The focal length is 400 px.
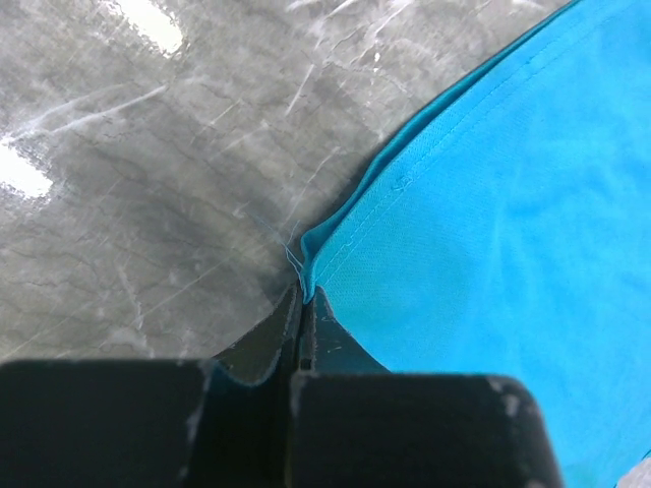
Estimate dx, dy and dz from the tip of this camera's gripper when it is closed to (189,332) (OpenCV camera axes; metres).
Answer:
(-0.047, 0.017, 0.008)

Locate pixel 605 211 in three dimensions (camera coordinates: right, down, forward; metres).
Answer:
(0.181, -0.022, 0.253)

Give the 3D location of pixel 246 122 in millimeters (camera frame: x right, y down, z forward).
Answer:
(-27, -44, 139)

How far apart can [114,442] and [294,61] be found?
0.445ft

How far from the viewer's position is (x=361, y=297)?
18.7 cm

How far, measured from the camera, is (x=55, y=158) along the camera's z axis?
117mm

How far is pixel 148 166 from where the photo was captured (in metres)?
0.130

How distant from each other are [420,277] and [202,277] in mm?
105

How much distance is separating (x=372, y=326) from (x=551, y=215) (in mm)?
129

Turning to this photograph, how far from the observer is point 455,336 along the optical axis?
0.732 ft

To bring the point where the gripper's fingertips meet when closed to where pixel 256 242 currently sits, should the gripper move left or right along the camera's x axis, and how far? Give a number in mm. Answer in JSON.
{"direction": "left", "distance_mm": 21}

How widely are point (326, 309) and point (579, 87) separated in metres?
0.189

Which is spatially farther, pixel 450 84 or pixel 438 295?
pixel 438 295

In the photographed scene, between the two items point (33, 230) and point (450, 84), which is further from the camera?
point (450, 84)

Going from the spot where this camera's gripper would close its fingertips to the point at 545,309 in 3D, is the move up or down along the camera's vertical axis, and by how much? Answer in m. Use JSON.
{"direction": "down", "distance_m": 0.024}

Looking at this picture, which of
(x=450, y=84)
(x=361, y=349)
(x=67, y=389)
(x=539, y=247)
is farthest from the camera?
(x=539, y=247)

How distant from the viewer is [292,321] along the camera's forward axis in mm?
105

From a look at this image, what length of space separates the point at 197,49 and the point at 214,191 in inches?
1.82

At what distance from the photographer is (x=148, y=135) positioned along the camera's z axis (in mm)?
127

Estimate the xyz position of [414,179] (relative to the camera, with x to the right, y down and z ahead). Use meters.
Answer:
(0.040, -0.030, 0.178)

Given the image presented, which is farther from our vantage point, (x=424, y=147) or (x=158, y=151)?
(x=424, y=147)

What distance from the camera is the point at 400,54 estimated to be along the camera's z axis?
157 mm

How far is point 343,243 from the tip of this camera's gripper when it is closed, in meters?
0.034

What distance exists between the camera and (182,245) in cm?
14.4

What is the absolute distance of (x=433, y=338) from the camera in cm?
21.5

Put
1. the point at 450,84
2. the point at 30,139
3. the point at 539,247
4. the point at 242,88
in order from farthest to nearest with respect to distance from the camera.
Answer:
the point at 539,247 → the point at 450,84 → the point at 242,88 → the point at 30,139

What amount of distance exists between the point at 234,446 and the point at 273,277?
120mm
